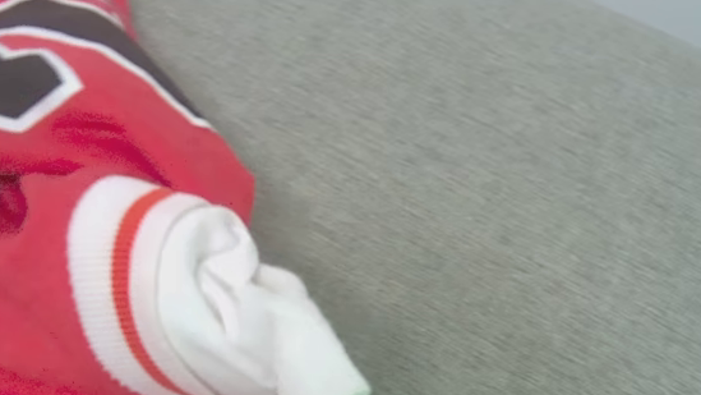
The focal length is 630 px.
<question>Find which of the spot at pixel (570, 32) and the spot at pixel (646, 187) lies farther from the camera.
a: the spot at pixel (646, 187)
b: the spot at pixel (570, 32)</question>
<answer>b</answer>
<question>Determine whether the spot at pixel (406, 12) is positioned farther from the camera than the spot at pixel (256, 165).
a: No
b: Yes</question>
<answer>b</answer>
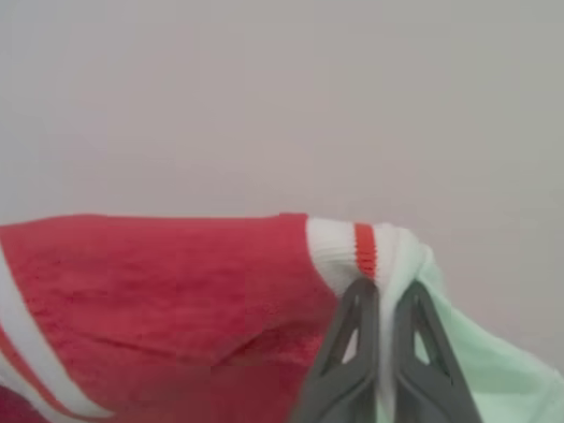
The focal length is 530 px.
<question>Determine whether the spot at pixel (539, 56) is positioned farther from the camera than the spot at pixel (97, 132).
a: No
b: Yes</question>
<answer>a</answer>
